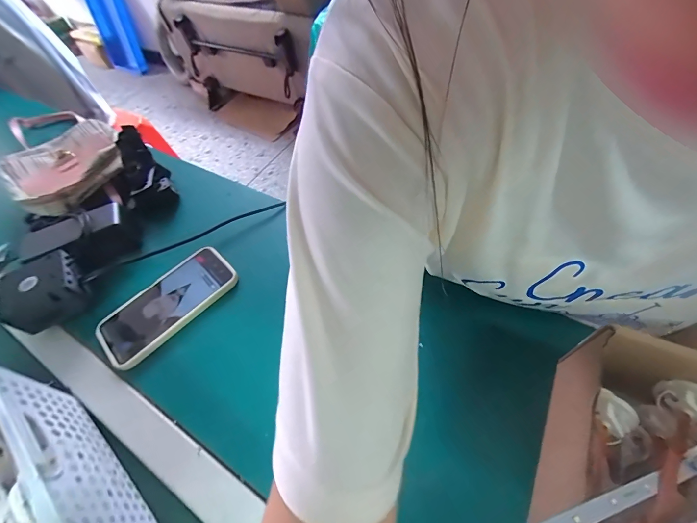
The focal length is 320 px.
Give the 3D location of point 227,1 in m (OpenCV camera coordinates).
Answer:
(-0.487, -1.043, 1.300)

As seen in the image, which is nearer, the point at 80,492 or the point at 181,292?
the point at 80,492

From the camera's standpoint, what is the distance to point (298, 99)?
1699 millimetres

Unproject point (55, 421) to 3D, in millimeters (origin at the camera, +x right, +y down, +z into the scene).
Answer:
(-263, 143, 290)

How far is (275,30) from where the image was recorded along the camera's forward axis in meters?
1.36

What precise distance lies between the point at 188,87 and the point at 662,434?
246.2 cm

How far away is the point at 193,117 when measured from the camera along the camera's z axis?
6.100 ft

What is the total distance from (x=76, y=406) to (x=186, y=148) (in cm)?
176.8

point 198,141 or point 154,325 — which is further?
point 198,141

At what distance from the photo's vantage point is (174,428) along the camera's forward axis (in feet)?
1.08

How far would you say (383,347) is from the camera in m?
0.14

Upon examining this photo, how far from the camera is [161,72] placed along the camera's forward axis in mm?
2076

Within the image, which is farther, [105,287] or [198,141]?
[198,141]

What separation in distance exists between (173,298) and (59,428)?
15.7cm

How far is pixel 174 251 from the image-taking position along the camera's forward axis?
17.01 inches

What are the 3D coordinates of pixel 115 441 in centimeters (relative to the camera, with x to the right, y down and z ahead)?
(-23.8, 18.4, 33.2)

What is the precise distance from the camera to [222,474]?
0.991ft

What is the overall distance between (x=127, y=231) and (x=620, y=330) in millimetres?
555

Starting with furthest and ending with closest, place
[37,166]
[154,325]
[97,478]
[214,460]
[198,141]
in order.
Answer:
1. [198,141]
2. [37,166]
3. [154,325]
4. [214,460]
5. [97,478]

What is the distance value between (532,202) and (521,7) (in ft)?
0.32

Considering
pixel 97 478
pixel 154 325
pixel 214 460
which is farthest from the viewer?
pixel 154 325

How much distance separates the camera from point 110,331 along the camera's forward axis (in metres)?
0.39

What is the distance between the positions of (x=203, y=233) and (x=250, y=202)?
86 mm
